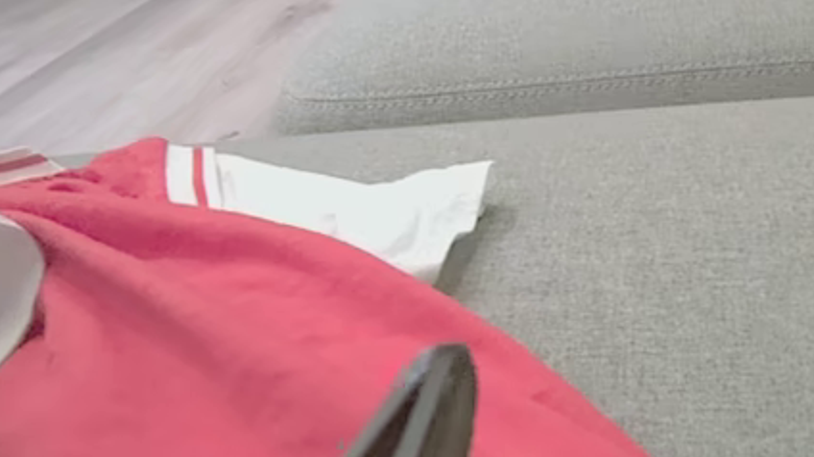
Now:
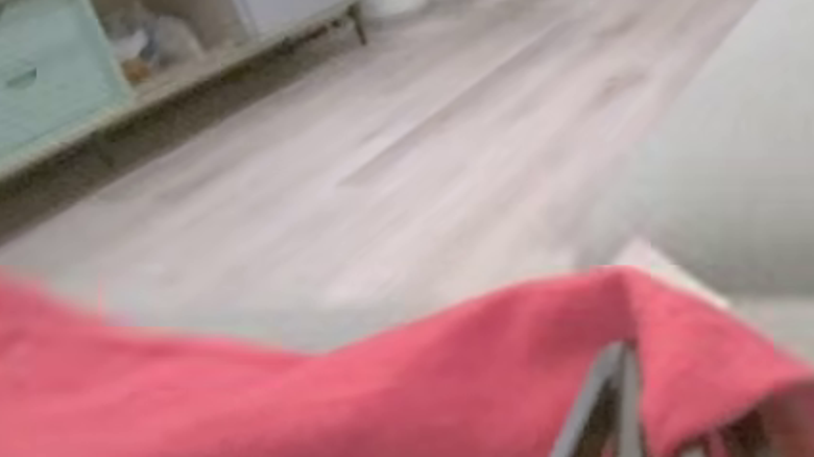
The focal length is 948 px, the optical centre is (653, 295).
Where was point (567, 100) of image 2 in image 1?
[239, 30]
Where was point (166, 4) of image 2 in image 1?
out of view
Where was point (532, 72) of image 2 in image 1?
[197, 2]
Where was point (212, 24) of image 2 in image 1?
out of view
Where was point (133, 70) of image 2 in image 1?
out of view
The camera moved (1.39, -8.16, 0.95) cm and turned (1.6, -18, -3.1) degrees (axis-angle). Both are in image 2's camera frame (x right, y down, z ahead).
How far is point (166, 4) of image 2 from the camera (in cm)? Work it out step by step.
Match in image 1: out of view, so can't triangulate
Depth ≈ 268.0 cm
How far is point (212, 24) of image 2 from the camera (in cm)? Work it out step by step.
Match in image 1: out of view, so can't triangulate
Depth ≈ 266.3 cm
